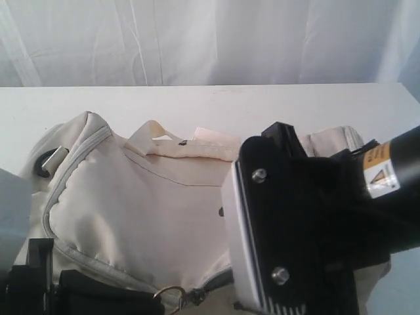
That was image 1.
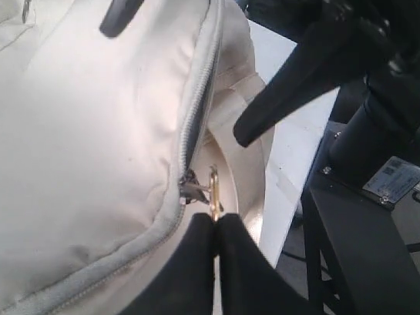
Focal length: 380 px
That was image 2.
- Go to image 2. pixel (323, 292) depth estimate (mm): 441
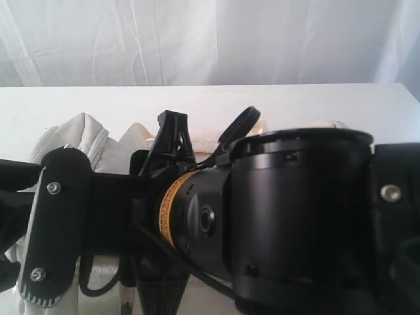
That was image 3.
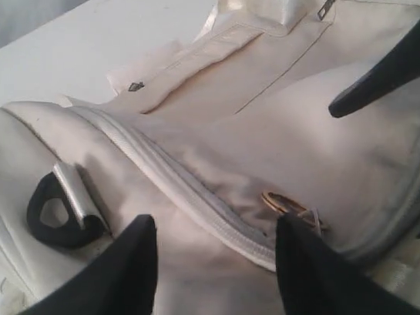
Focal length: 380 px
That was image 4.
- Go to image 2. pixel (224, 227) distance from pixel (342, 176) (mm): 365
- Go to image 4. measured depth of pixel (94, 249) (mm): 202
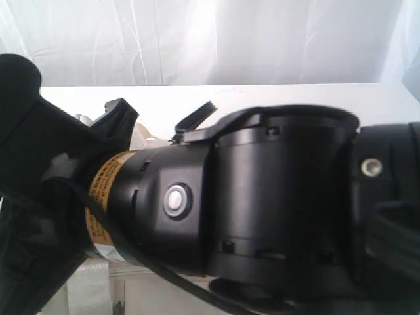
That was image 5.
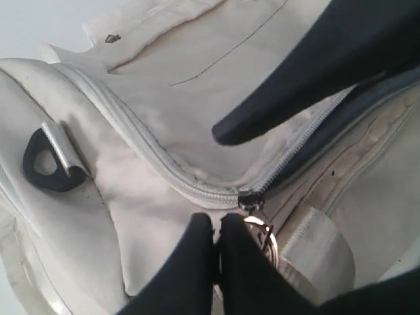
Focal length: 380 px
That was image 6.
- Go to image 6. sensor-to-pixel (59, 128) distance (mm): 229
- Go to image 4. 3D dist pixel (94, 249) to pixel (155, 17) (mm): 487
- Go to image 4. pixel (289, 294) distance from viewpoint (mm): 102
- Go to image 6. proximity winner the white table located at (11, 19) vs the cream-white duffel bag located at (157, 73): cream-white duffel bag
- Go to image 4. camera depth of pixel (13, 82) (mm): 547
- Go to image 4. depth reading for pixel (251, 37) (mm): 436
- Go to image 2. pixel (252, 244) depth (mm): 95
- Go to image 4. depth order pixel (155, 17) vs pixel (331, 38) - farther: pixel (155, 17)
